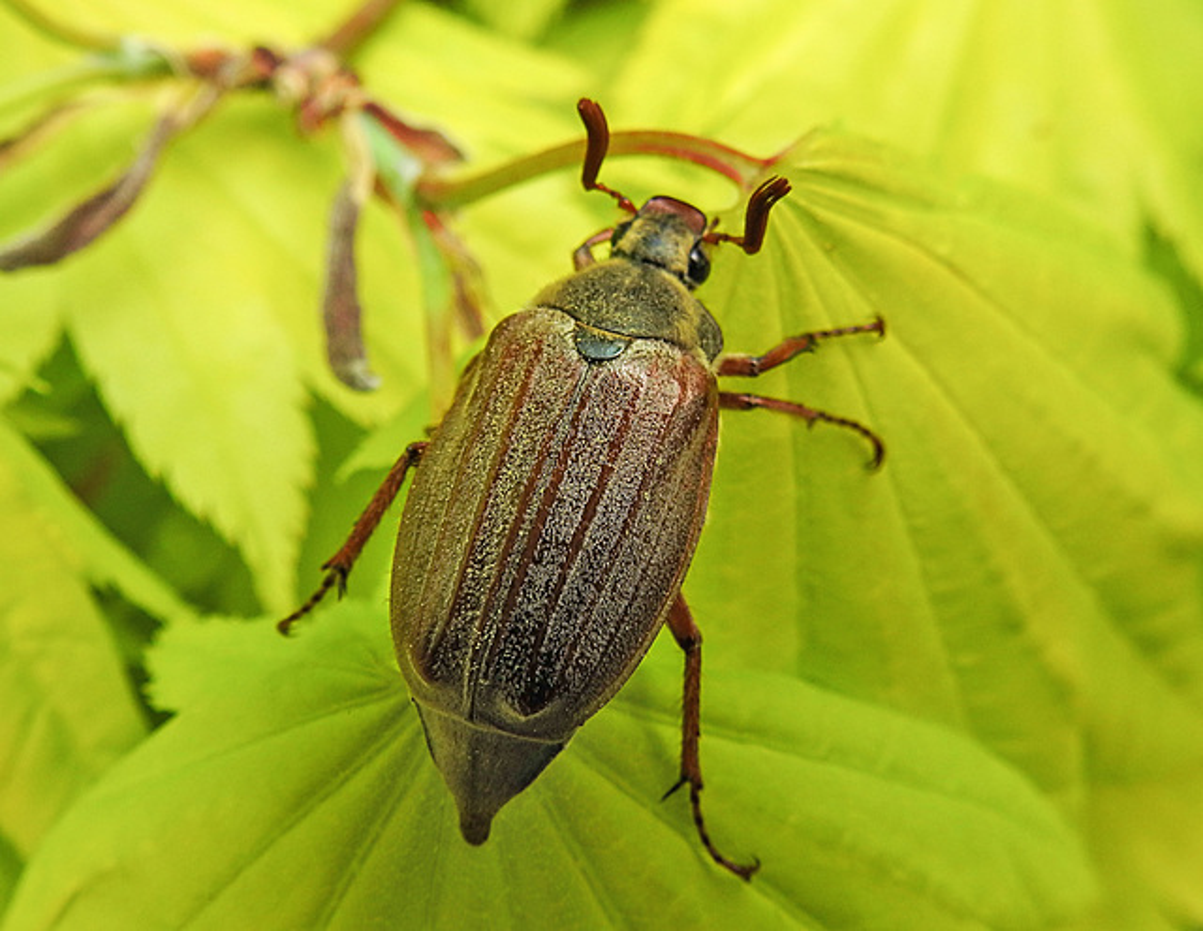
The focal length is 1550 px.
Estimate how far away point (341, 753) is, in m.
0.062
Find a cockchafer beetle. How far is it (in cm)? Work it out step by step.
Pixel: (566, 501)
Endpoints: (465, 834), (685, 207)
Size in the image = √((685 - 465)² + (834 - 207)²) = 664 px
Physical size ≈ 2.7 cm
Depth = focal length · physical size / size in the image = 1550 · 2.7 / 664 = 6.3 cm
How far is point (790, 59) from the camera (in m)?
0.085
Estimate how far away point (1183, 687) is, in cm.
7.4
